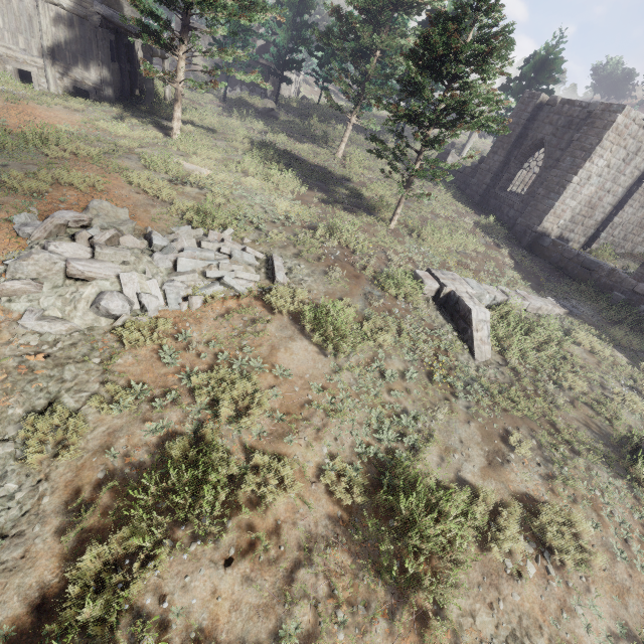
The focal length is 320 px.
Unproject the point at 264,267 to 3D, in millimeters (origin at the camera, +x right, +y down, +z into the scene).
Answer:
(-1647, -1561, 9164)

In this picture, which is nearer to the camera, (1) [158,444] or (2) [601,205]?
(1) [158,444]

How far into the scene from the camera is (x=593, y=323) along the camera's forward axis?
1249 cm

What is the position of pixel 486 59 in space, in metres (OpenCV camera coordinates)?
(5.52, -8.79, 10.80)

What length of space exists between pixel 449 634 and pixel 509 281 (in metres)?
12.6

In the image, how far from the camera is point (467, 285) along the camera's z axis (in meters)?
10.9

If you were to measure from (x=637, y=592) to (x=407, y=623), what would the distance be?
422 cm

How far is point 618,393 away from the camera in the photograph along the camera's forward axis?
9.37m

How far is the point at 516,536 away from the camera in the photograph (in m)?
5.32

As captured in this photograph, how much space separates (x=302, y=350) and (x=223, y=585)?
13.7 ft

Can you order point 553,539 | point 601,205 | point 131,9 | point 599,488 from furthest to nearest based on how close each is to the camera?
point 131,9
point 601,205
point 599,488
point 553,539

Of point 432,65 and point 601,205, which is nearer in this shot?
point 432,65

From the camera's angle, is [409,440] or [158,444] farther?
[409,440]

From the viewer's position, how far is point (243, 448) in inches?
209

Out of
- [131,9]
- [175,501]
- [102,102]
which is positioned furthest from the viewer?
[131,9]

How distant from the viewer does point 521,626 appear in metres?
4.60

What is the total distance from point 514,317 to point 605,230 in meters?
13.1

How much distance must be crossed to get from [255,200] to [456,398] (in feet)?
31.4

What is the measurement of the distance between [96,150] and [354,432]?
12.2m

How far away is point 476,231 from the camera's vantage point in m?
16.8

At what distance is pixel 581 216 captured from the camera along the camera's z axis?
18.0 meters

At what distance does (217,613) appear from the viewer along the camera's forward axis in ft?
12.7

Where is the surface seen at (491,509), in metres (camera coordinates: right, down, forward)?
(3.08, 3.41, 5.84)
